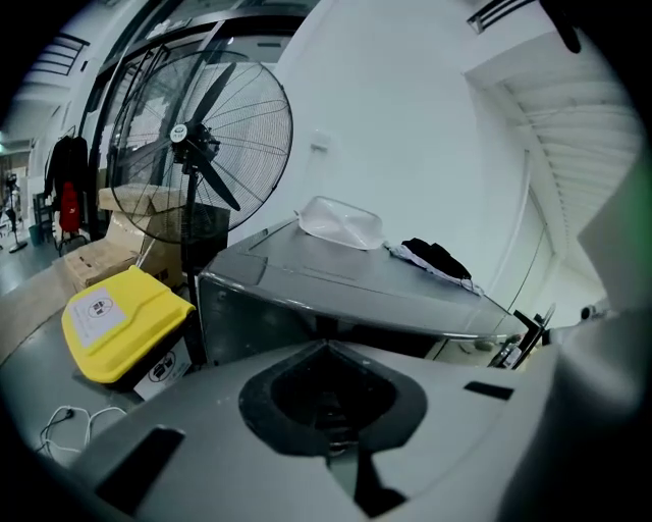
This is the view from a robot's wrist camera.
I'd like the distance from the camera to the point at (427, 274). It's about 29.6cm away.
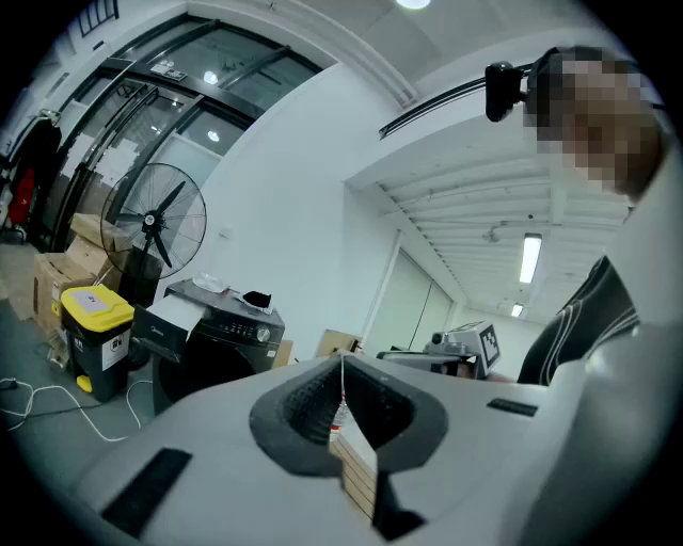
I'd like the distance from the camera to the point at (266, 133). It's about 126.9cm away.
